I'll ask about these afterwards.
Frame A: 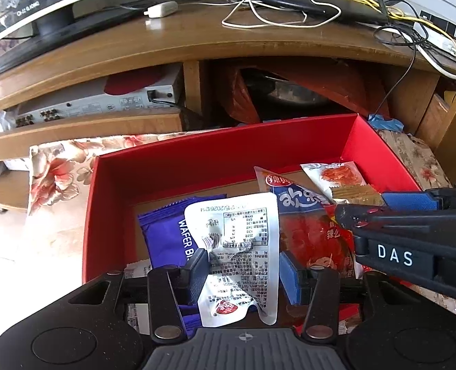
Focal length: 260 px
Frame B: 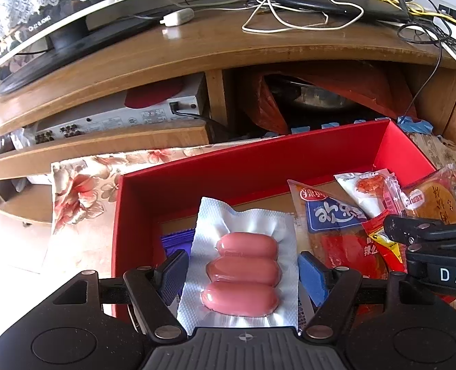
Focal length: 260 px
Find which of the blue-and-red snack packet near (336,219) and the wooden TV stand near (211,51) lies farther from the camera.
The wooden TV stand

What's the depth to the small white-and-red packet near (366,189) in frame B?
Approximately 218 mm

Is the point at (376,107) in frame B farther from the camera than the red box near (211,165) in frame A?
Yes

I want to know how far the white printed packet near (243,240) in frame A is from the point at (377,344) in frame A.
Approximately 106 mm

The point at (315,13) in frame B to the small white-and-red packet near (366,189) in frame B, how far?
Approximately 312 mm

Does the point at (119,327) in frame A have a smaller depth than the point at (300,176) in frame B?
Yes

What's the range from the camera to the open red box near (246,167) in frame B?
Approximately 238 mm

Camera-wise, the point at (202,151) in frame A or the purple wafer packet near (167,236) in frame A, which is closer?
The purple wafer packet near (167,236) in frame A

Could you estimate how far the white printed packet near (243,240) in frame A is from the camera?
Approximately 149 mm

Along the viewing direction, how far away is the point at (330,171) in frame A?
Approximately 249 mm

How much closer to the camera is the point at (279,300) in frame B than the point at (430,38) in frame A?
245 mm

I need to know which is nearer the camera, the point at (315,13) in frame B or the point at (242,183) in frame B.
The point at (242,183) in frame B

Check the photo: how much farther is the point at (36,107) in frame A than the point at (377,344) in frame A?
Approximately 288 mm

